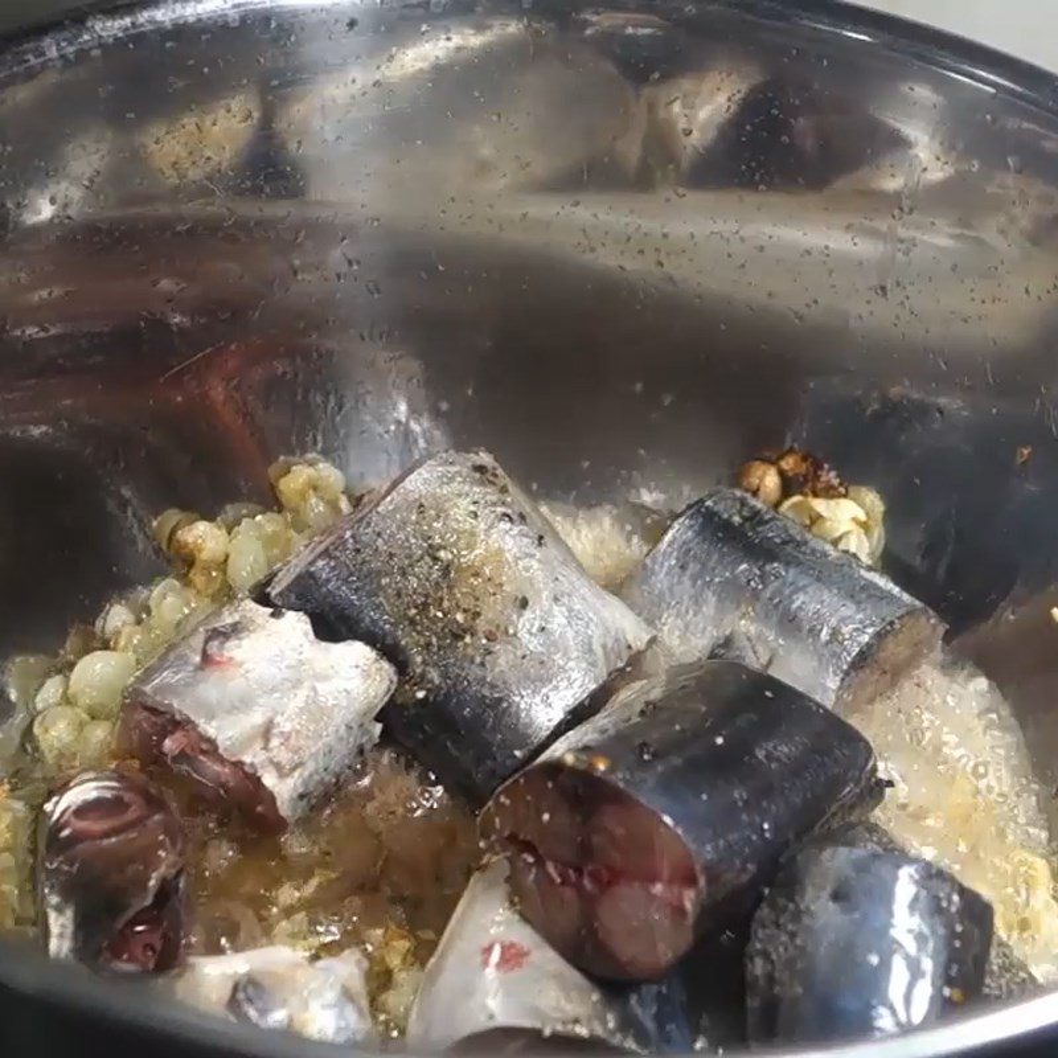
Query: the cut fish piece at (672, 812), width
Result: 4.2 centimeters
